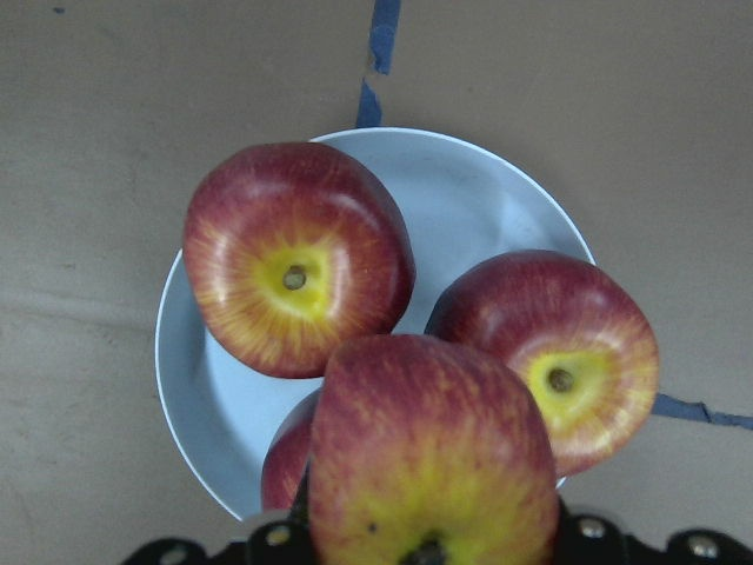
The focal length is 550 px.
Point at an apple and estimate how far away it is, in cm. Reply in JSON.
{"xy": [299, 256], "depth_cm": 16.1}
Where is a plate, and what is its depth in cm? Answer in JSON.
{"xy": [468, 205], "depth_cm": 22.5}
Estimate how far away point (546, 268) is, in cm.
17.7
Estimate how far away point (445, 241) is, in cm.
22.8
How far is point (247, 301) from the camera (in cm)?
16.1
